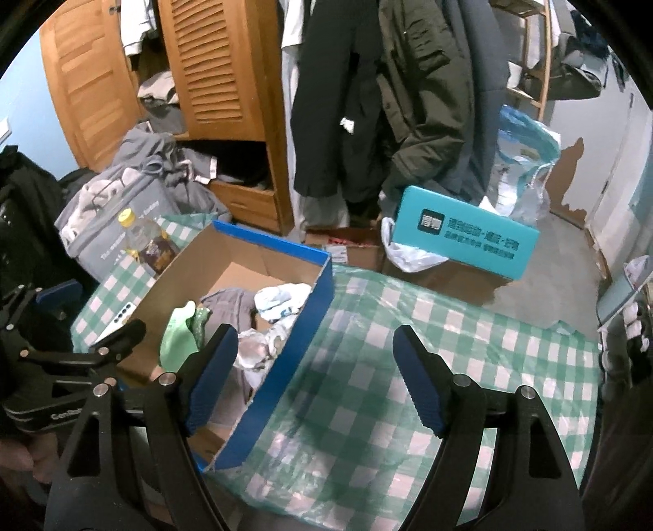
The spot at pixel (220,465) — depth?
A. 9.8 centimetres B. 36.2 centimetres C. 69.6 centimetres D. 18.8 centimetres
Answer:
D
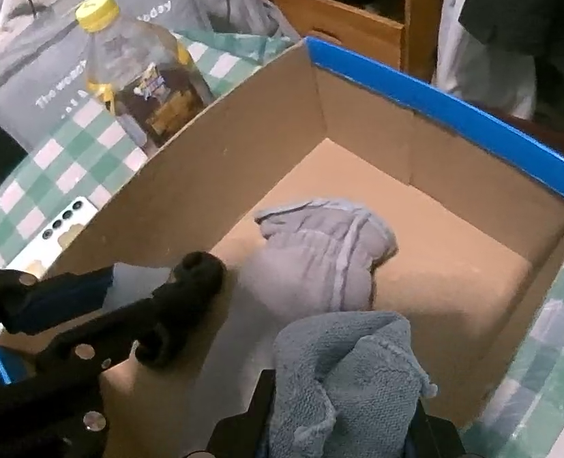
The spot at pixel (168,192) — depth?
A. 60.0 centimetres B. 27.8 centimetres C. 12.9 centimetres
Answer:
B
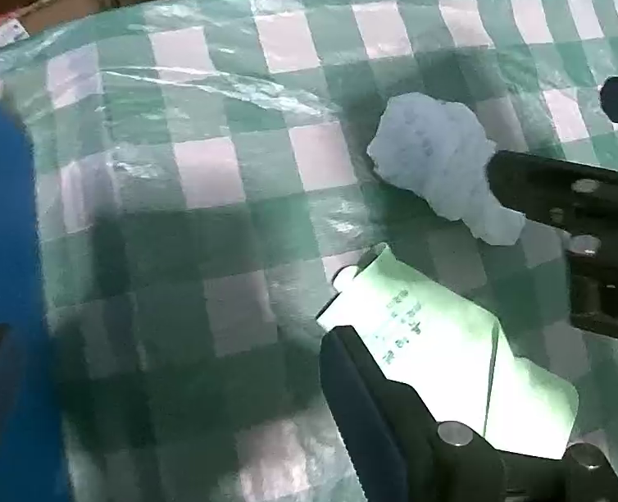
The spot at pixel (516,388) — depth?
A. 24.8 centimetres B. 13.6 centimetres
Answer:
A
